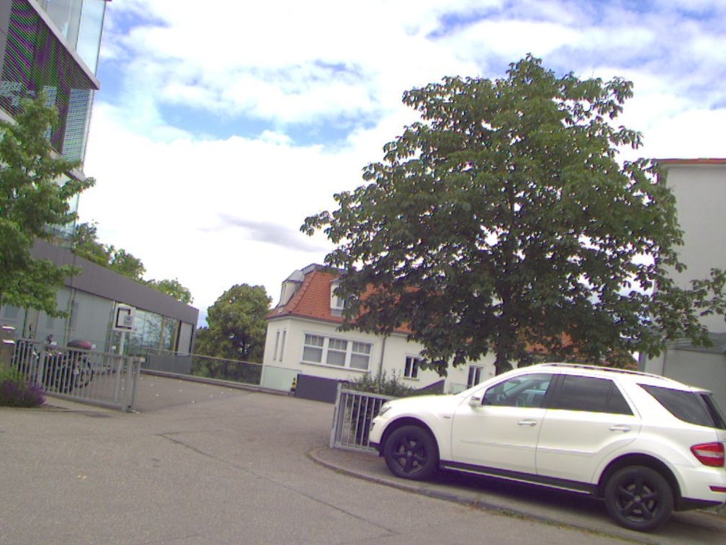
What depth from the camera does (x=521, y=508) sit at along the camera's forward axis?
859 cm

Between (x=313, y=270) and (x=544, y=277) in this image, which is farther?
(x=313, y=270)

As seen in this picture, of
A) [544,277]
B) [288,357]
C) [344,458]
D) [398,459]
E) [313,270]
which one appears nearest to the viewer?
[398,459]

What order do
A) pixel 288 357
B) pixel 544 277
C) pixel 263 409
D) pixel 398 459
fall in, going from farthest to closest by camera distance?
1. pixel 288 357
2. pixel 263 409
3. pixel 544 277
4. pixel 398 459

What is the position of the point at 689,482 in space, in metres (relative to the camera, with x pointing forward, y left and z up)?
(8.10, -3.66, -2.28)

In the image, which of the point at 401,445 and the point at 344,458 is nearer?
the point at 401,445

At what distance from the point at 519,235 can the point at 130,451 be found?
681 cm

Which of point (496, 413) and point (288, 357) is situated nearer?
point (496, 413)

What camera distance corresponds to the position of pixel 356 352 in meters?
40.4

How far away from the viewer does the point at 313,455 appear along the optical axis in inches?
435

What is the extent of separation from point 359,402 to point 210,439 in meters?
2.89

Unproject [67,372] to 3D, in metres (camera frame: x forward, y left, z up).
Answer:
(16.21, 6.92, -2.23)

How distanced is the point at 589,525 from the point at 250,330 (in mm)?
62171

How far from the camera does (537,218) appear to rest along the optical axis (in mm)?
12736

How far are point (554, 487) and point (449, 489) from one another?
138 centimetres

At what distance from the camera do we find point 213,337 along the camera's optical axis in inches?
2782

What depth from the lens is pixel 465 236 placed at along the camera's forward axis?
13281 mm

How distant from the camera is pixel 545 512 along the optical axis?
8.52 metres

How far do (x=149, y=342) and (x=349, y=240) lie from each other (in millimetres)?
24630

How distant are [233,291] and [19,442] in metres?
64.2

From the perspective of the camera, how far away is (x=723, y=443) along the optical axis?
26.9 ft

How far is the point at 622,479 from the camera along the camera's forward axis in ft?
27.4

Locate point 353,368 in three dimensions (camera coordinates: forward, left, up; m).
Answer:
(40.30, 0.54, -5.25)
